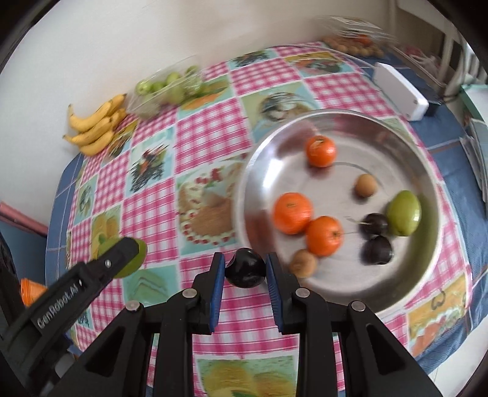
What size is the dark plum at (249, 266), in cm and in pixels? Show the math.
True size ~ 2.6 cm
Endpoints: (235, 286), (258, 254)
Apparent size = sqrt((258 - 235)**2 + (286 - 254)**2) = 39 px
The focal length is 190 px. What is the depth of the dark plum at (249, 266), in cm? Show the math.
Depth = focal length * true size / apparent size = 190 * 2.6 / 39 = 12.7 cm
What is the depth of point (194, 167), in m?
0.265
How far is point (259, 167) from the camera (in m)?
0.206
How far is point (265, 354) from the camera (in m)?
0.155
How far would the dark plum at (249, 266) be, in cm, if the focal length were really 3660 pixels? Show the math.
Depth = focal length * true size / apparent size = 3660 * 2.6 / 39 = 244.0 cm
